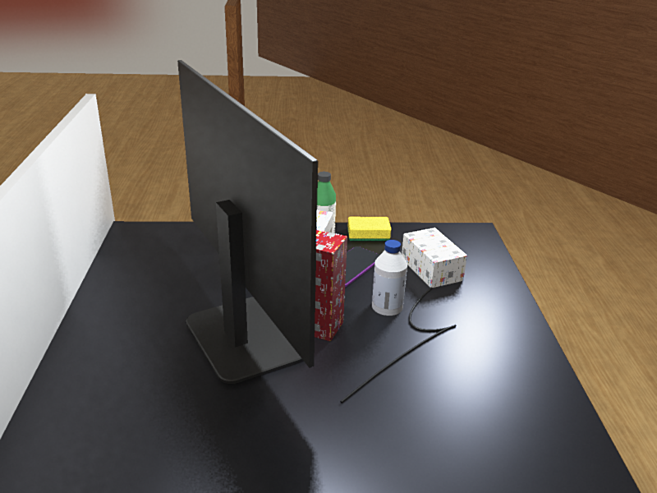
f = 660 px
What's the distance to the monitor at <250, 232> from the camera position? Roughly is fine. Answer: Estimated at 1.1 metres.
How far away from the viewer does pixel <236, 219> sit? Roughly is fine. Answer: Maybe 1.1 metres.
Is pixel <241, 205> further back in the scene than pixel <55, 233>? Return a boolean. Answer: False
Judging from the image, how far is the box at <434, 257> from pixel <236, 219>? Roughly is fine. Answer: About 0.5 metres.
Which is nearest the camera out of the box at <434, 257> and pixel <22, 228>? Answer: Pixel <22, 228>, I think.
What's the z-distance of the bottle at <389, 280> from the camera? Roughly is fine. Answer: Somewhere near 1.3 metres.
